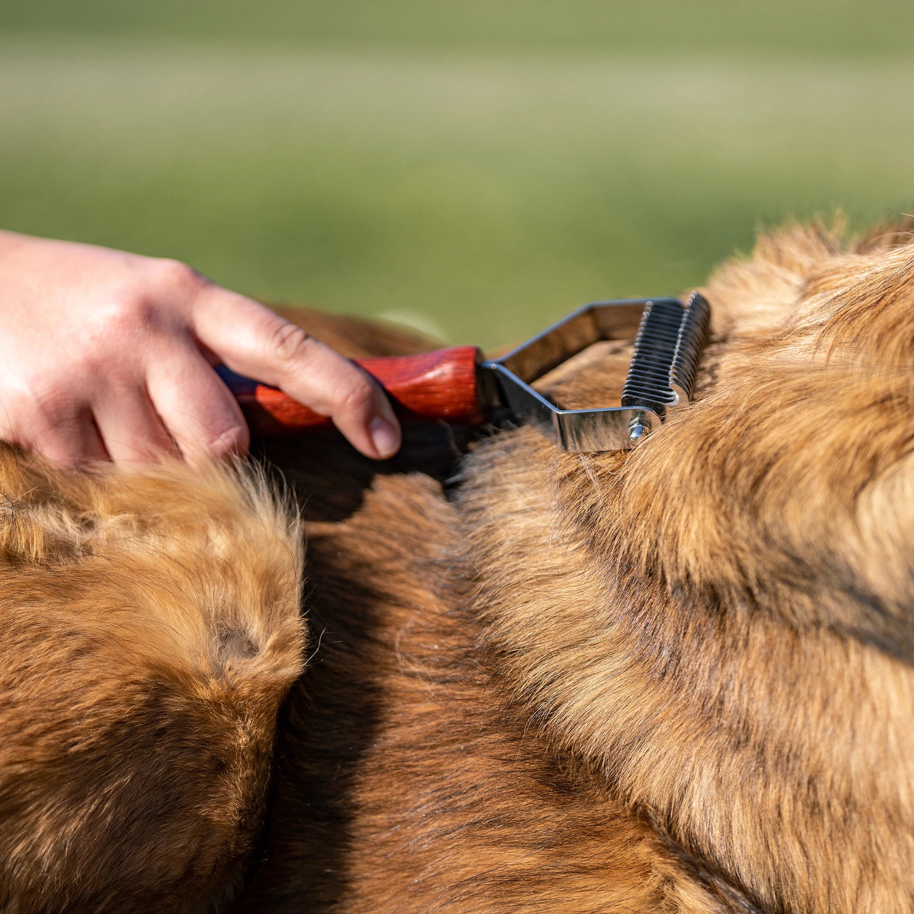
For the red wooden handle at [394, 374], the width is 0.9 in.
